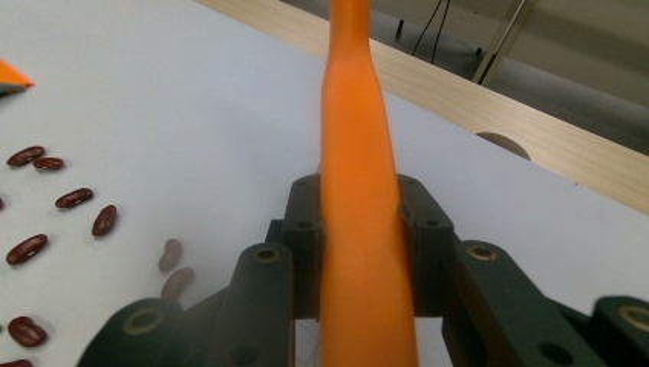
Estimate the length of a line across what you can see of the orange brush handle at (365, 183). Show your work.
Physical span ~ 2.1 cm
Edge pixels: (322, 185), (396, 182)
Span in the image = sqrt((396 - 322)**2 + (185 - 182)**2) = 74 px
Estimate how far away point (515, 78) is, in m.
1.521
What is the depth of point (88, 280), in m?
0.143
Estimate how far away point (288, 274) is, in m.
0.065
